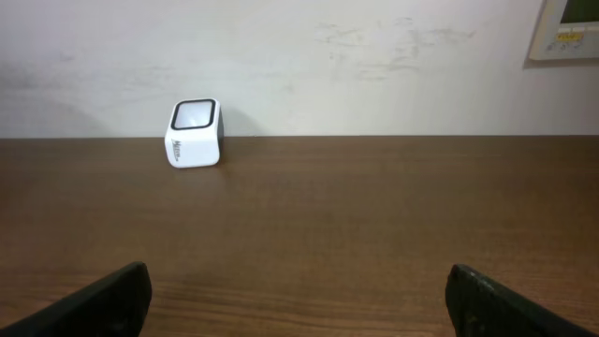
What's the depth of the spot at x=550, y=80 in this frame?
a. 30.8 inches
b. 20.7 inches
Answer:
b
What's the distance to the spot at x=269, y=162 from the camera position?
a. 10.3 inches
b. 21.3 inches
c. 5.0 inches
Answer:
b
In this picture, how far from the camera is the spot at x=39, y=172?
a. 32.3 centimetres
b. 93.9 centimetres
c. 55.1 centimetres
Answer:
c
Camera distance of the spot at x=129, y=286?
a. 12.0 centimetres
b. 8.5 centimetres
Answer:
b
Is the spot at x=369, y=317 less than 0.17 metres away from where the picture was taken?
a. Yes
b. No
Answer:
b
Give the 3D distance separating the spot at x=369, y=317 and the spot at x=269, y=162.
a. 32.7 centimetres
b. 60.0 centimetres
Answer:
a
